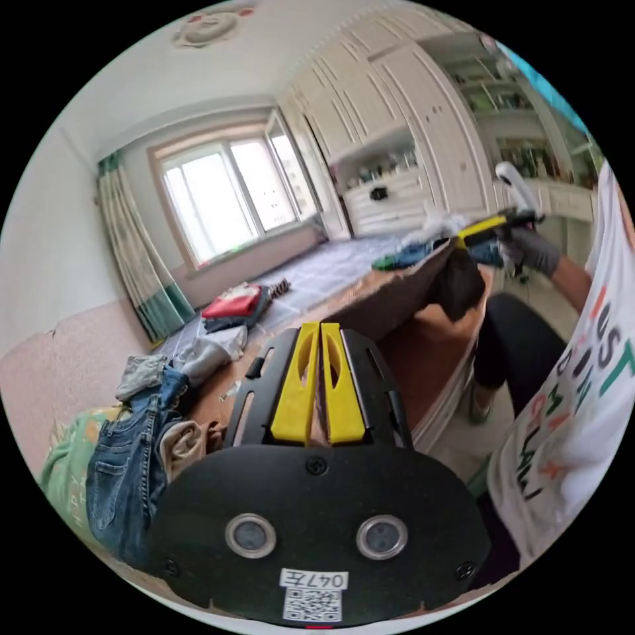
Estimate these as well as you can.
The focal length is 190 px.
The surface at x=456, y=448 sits 0.73 metres from the camera.
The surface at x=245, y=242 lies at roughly 2.77 metres from the camera.
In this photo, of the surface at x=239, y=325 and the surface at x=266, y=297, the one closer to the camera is the surface at x=239, y=325.
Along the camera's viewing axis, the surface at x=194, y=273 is 2.26 metres out.
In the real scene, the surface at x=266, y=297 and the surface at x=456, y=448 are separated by 1.61 metres, point to point.
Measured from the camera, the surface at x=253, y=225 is 2.85 metres away.
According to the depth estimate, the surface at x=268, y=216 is 2.96 metres from the camera.
